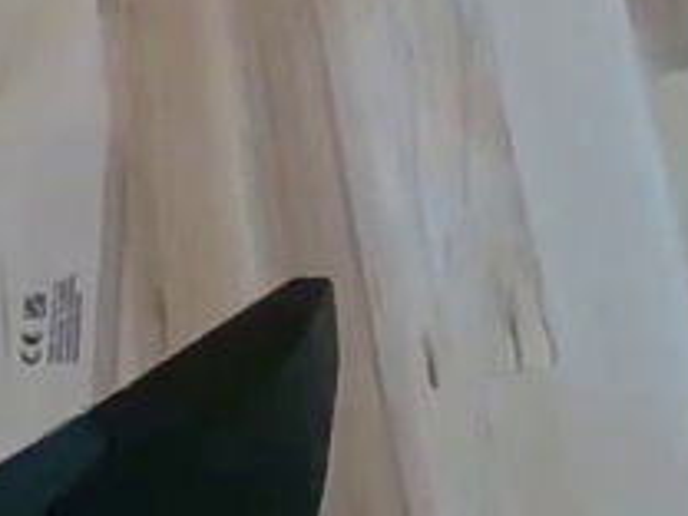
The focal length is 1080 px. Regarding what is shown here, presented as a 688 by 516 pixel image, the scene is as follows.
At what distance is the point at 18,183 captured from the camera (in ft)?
1.245

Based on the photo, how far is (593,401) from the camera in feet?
1.036

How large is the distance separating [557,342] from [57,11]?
8.21 inches

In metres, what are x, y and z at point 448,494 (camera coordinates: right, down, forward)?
(0.032, 0.069, 0.325)

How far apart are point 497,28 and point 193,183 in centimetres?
11.2

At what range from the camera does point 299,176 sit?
350 millimetres

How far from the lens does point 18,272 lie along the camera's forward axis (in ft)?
1.231

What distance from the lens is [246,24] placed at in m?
0.362

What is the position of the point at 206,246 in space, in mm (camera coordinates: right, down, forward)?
(-43, -5, 357)

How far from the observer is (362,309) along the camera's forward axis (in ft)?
1.114

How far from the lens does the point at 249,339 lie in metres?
0.091

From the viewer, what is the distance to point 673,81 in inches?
12.53

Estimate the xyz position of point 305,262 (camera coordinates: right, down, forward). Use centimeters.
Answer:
(-1.1, 0.1, 34.6)

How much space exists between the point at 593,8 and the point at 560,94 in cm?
3.0

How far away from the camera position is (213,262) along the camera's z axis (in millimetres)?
356
